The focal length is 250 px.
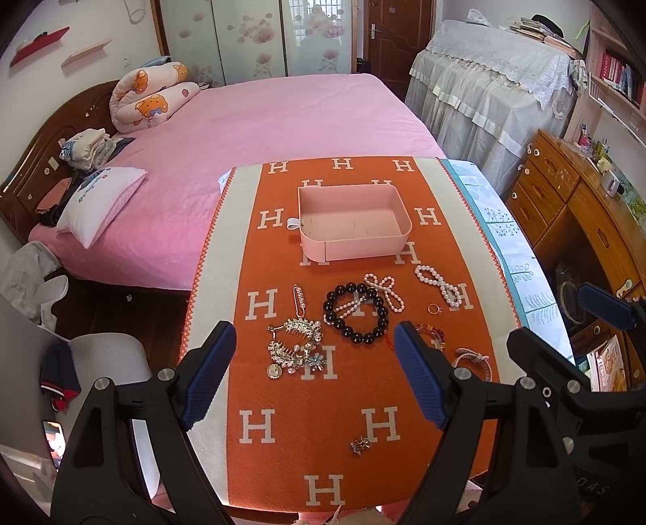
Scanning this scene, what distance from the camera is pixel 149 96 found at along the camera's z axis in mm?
1166

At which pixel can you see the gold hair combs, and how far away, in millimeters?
(285, 357), 299 millimeters

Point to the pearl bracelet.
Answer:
(439, 284)

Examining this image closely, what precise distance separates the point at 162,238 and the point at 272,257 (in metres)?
0.47

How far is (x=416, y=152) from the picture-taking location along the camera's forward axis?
81.9 centimetres

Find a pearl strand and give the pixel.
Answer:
(387, 290)

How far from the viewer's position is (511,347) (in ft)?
0.29

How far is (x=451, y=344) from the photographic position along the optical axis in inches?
11.54

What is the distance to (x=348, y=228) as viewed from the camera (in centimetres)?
42.6

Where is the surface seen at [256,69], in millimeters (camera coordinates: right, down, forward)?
(-646, -1975, 2060)

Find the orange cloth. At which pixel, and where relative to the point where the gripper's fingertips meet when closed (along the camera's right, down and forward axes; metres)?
(282, 464), offset (-0.041, 0.213, 0.083)

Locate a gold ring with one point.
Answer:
[435, 309]

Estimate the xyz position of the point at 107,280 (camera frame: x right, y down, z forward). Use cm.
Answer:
(-86.5, 10.8, 75.2)

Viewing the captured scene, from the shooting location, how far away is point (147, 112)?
3.848 feet

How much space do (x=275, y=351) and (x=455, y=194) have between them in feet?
1.56

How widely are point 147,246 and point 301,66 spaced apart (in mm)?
2448

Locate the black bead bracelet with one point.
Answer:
[355,311]

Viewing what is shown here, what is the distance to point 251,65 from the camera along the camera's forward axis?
6.625 ft

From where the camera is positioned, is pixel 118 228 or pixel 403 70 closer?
pixel 118 228

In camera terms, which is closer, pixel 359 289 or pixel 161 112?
pixel 359 289

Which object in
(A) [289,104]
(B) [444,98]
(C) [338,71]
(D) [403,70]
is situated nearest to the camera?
(A) [289,104]

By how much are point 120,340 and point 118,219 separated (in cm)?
44.9

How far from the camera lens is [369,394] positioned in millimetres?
265
